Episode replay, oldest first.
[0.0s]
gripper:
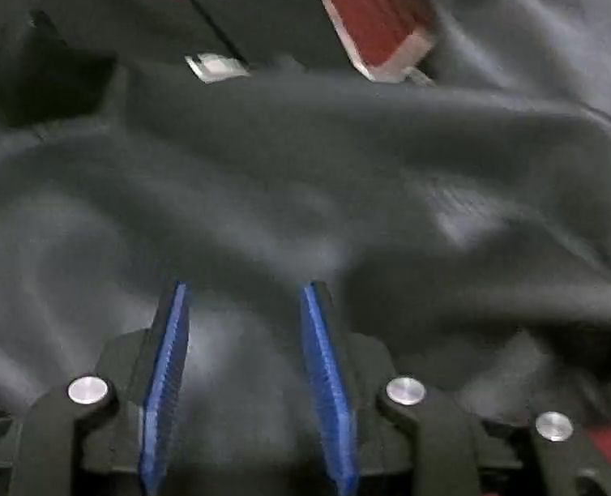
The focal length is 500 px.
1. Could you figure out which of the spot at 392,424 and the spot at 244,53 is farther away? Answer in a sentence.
The spot at 244,53 is further.
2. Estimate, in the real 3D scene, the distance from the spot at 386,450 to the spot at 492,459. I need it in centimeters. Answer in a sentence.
The distance is about 1.8 cm.
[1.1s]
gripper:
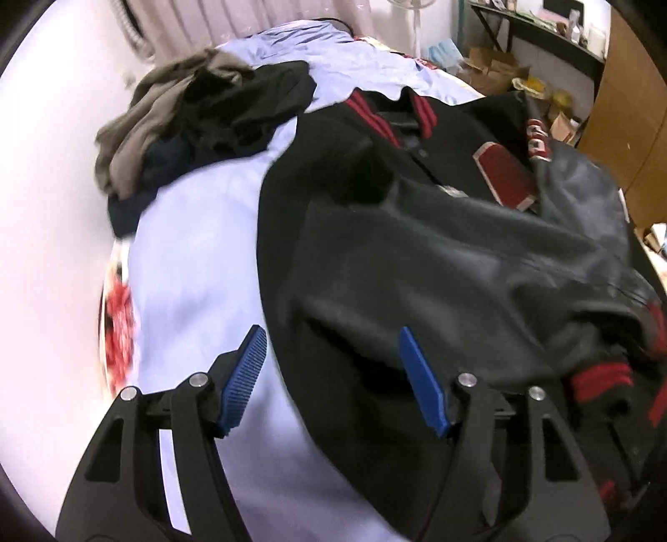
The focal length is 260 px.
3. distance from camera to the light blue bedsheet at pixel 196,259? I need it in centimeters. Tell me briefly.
Depth: 20.9 cm.
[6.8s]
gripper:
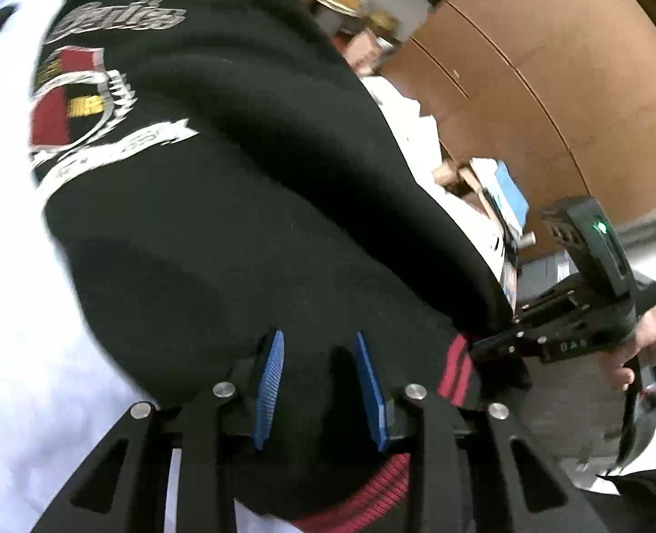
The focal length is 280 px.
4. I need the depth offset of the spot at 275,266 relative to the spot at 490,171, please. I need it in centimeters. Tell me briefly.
Just about -75.8 cm.
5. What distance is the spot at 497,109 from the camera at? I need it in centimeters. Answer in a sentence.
Its depth is about 90.4 cm.
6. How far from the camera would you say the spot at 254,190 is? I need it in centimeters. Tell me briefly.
Close to 17.3 cm.
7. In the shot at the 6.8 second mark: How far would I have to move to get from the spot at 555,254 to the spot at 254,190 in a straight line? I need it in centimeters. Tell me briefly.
Looks like 148.4 cm.
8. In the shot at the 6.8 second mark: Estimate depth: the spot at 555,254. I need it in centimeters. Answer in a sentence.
That's 106.3 cm.
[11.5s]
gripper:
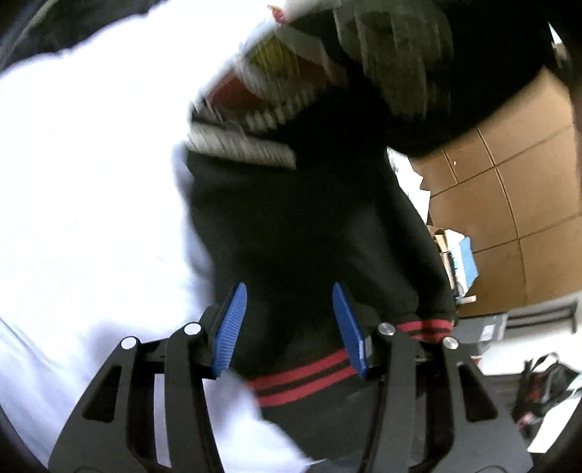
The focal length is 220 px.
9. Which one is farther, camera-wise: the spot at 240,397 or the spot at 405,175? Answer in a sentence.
The spot at 405,175 is the more distant one.
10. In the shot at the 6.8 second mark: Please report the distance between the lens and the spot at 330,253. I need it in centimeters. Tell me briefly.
Somewhere near 18.0 cm.
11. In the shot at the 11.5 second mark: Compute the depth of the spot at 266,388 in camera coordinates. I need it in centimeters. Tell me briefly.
Depth: 17.1 cm.
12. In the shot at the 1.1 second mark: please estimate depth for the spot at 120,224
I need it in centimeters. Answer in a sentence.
I'd say 44.3 cm.
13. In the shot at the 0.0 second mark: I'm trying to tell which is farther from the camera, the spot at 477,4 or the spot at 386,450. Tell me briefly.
The spot at 477,4.
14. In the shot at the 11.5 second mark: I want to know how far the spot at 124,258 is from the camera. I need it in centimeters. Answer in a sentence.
Its depth is about 16.4 cm.
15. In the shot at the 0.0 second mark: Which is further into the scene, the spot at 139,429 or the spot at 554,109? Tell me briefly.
Farther: the spot at 554,109
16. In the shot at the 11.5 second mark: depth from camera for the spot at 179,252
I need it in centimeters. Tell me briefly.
Approximately 20.0 cm.
